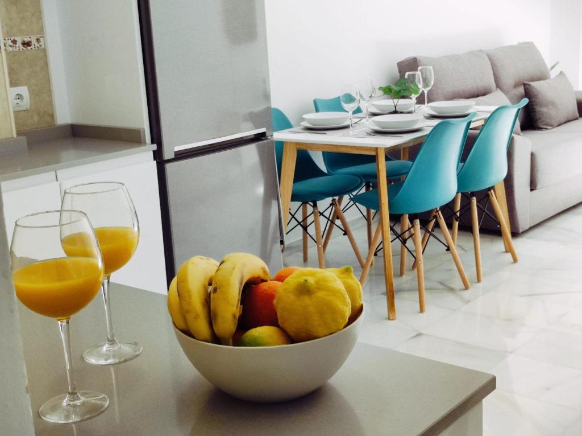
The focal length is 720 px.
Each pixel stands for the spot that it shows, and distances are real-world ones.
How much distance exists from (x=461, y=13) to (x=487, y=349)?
3.56m

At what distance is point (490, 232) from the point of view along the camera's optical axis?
4426 mm

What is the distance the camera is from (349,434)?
709 millimetres

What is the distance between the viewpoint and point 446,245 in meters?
4.11

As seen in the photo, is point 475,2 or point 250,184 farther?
point 475,2

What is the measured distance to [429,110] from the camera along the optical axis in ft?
12.6

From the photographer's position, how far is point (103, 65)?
2844 millimetres

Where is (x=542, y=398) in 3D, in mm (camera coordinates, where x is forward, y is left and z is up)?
(2441, -852, -609)

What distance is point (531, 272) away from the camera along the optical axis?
145 inches

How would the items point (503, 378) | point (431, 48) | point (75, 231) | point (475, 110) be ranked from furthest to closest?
point (431, 48), point (475, 110), point (503, 378), point (75, 231)

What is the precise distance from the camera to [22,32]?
281cm

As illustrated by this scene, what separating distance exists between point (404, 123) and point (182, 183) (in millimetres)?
1121

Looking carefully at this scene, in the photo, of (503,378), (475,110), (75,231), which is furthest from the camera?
(475,110)

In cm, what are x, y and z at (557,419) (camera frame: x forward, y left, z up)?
(230, -85, -64)

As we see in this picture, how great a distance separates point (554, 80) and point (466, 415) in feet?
16.7

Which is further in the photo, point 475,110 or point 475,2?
point 475,2

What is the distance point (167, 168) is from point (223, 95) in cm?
42

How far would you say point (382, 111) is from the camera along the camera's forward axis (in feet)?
12.9

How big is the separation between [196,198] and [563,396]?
1.55 meters

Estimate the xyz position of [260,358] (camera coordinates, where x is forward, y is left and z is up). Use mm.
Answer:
(721, 30, -140)

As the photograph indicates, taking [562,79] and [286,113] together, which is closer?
[286,113]

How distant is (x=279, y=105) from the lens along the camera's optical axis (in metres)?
4.19

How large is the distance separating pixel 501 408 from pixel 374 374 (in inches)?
68.1
